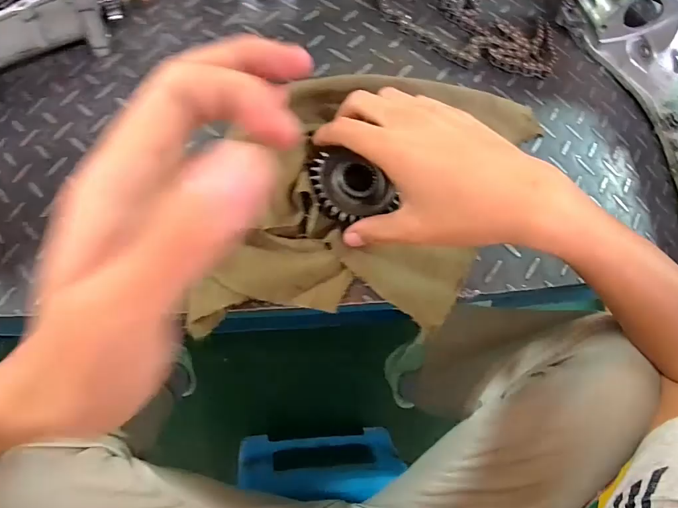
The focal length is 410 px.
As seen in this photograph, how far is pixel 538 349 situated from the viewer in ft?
1.176

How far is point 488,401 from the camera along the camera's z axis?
14.96 inches

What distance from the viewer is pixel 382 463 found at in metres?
0.705

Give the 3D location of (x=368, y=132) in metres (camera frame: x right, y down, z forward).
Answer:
(0.021, -0.078, 0.253)

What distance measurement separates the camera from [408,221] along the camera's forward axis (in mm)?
250

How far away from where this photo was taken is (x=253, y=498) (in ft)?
1.378

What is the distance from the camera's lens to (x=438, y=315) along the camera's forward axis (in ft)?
0.953

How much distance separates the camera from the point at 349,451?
0.754 metres

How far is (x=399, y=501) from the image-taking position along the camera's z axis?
17.41 inches

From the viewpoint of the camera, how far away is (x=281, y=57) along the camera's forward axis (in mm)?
135
